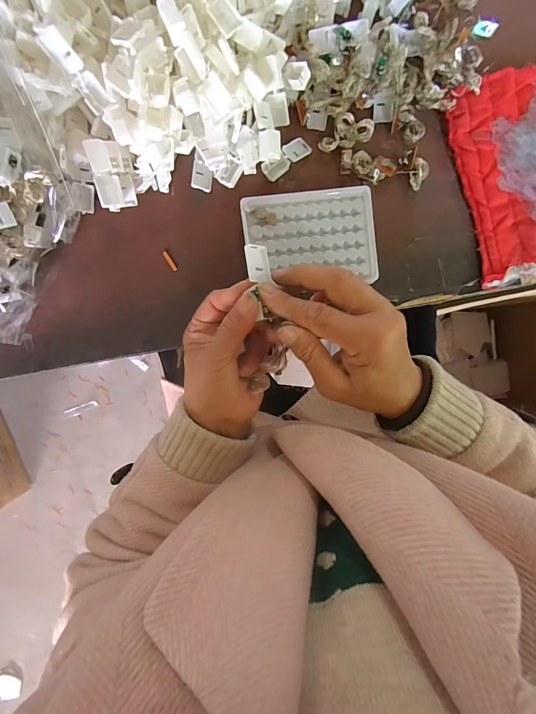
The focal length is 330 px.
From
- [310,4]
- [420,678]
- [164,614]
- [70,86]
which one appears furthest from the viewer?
[310,4]

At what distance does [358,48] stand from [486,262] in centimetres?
25.2

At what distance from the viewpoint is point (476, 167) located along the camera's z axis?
354mm

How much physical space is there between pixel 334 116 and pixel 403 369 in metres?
0.272

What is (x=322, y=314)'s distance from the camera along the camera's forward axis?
0.225 metres

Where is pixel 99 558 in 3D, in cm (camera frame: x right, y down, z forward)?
(-14.9, 17.8, 29.6)

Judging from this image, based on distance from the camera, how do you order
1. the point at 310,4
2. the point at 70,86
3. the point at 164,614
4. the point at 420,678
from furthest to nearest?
1. the point at 310,4
2. the point at 70,86
3. the point at 164,614
4. the point at 420,678

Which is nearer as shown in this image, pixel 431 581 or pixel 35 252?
pixel 431 581

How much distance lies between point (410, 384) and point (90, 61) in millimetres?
366

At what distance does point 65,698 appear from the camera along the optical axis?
0.162 meters

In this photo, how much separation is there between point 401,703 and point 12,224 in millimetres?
406

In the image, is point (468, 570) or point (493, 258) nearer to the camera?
point (468, 570)

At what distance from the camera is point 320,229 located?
0.338 metres

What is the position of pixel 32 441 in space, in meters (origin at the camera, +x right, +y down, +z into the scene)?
(-0.733, 0.262, 1.041)

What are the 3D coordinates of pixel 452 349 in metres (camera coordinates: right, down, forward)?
(0.512, -0.020, 0.929)

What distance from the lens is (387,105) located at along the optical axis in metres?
0.349

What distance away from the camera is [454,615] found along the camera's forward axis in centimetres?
14.7

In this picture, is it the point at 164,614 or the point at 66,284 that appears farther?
the point at 66,284

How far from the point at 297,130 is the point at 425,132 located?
0.135 meters

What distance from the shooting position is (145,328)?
1.139 feet

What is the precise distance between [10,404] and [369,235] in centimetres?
116.0

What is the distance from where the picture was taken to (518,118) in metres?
0.355

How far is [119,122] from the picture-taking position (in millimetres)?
274
